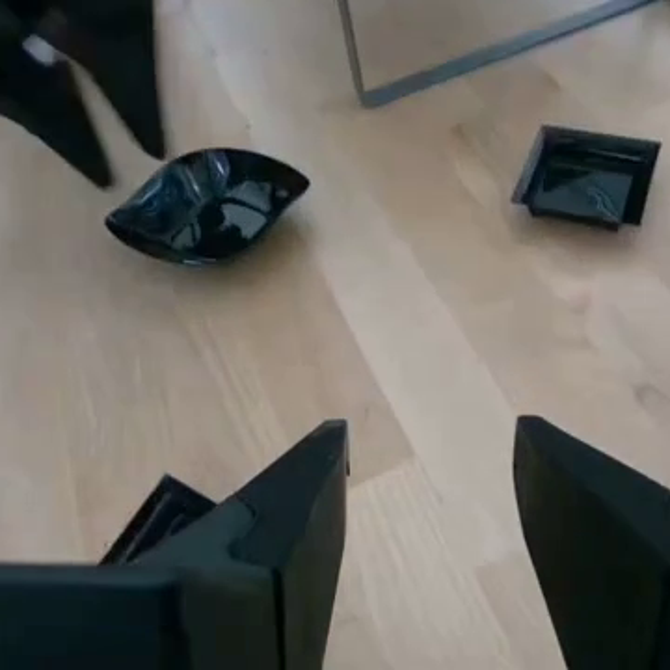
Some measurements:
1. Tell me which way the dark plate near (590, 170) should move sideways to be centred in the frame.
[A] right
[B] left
B
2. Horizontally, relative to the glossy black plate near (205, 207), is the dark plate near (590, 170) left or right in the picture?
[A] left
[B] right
B
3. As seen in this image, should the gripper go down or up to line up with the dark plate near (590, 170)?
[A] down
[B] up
B
